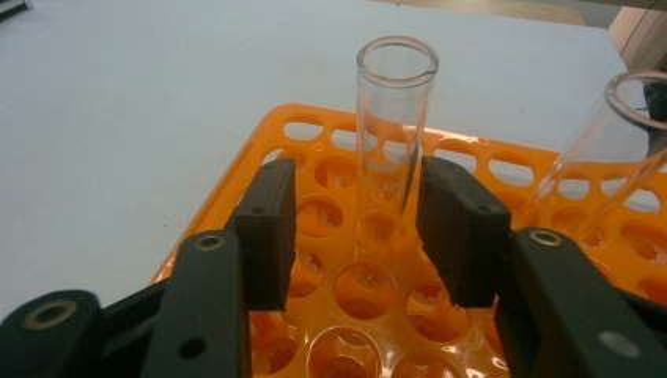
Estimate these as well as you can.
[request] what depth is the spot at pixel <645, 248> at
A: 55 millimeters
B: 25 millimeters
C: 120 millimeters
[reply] C: 120 millimeters
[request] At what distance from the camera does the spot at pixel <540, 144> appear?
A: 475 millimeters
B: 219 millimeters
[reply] B: 219 millimeters
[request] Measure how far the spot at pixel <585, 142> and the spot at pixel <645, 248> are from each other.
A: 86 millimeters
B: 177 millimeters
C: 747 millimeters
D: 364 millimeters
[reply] A: 86 millimeters
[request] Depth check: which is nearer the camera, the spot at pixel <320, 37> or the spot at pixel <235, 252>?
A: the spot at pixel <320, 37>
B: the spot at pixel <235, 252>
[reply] B: the spot at pixel <235, 252>
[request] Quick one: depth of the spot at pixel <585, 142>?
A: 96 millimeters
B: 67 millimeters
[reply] B: 67 millimeters
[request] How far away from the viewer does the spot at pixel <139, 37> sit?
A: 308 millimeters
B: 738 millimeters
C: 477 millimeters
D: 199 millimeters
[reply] A: 308 millimeters
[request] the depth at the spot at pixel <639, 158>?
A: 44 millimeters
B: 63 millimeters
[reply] B: 63 millimeters
